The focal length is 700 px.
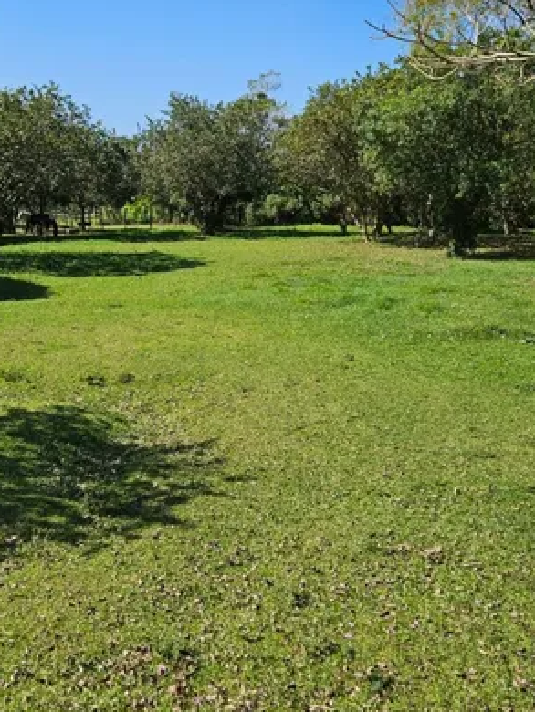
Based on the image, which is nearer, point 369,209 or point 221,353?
point 221,353

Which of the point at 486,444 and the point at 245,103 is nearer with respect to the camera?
the point at 486,444

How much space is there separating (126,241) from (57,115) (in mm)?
9395

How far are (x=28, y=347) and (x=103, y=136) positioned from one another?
136ft

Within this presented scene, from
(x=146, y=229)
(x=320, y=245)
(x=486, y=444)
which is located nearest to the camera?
(x=486, y=444)

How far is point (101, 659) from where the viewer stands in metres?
4.53

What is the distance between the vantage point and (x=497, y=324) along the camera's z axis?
604 inches

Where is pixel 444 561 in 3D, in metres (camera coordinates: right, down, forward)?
(1.47, 1.71, 5.88)

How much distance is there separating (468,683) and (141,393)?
307 inches

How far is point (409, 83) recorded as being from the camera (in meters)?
31.7

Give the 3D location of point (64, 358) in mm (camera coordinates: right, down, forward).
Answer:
(-3854, 47, 13020)

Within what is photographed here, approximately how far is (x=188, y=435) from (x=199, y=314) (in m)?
8.83

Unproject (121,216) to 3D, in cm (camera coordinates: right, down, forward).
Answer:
(-1642, -1568, 7724)

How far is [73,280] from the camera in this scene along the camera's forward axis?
24727mm

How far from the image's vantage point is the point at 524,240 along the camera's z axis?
40.3 metres

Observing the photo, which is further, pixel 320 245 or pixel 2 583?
pixel 320 245

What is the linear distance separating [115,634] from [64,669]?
18.2 inches

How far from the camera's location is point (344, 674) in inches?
175

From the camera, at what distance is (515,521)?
6.63 meters

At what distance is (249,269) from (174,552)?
2229 cm

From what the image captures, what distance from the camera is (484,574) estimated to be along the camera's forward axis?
18.6ft

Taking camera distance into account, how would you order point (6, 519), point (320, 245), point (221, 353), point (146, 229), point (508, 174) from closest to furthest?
point (6, 519), point (221, 353), point (508, 174), point (320, 245), point (146, 229)

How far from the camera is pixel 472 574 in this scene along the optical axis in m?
5.66
